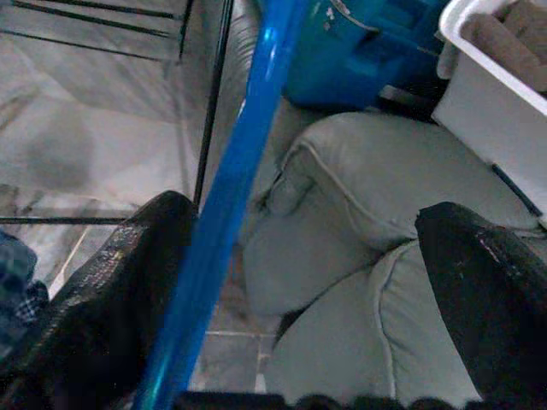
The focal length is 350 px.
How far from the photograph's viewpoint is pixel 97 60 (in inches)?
41.87

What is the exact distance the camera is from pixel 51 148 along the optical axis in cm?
91.4

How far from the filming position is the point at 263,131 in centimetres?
8.7

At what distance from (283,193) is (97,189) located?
574 millimetres

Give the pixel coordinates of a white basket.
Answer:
(487, 95)

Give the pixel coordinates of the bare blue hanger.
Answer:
(238, 170)

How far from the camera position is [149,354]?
0.068 meters

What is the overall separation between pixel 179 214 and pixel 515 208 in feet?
1.838

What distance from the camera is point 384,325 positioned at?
434 millimetres

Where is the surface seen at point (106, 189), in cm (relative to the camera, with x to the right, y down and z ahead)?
(-43.6, -3.4, 91.5)

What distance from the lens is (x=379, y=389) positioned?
16.61 inches

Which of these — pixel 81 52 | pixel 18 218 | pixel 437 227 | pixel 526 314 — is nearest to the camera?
pixel 526 314

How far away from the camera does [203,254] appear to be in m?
0.073

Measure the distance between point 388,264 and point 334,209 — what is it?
0.124 m

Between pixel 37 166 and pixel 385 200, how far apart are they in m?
0.858

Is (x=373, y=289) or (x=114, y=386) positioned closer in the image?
(x=114, y=386)

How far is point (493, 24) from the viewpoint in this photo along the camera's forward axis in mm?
451

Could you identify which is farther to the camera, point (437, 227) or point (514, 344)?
point (437, 227)

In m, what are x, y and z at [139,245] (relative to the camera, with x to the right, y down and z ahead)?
(-0.026, 0.008, 0.067)
